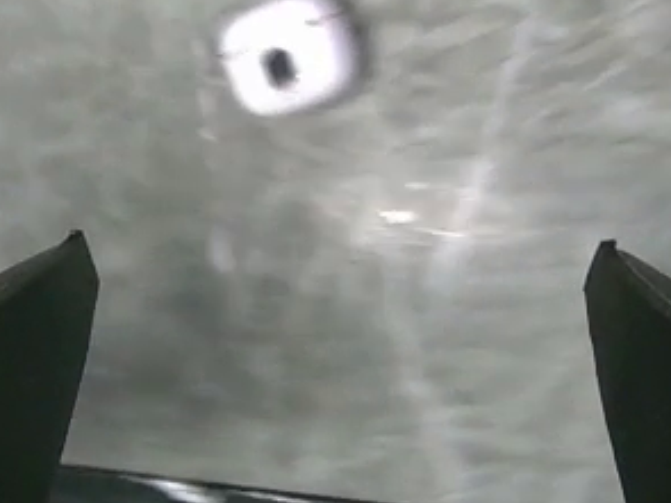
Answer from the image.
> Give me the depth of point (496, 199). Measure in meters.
0.354 meters
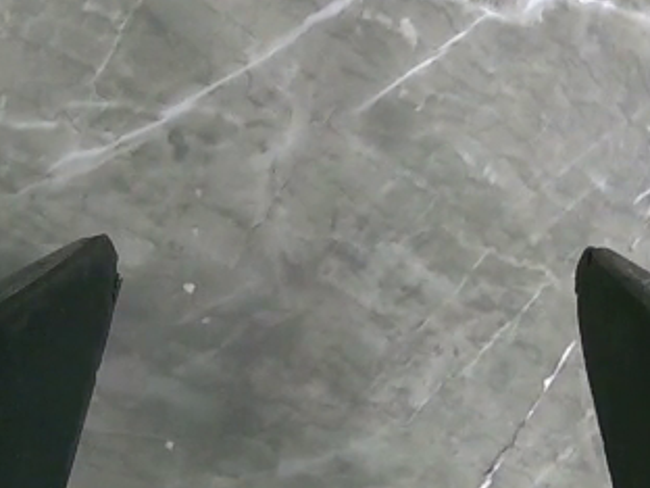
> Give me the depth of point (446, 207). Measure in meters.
0.266 meters
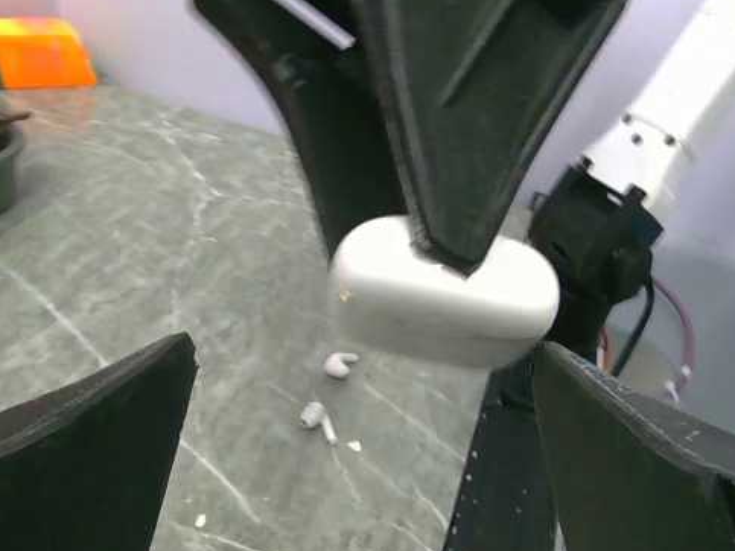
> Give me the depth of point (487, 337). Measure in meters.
0.126 meters
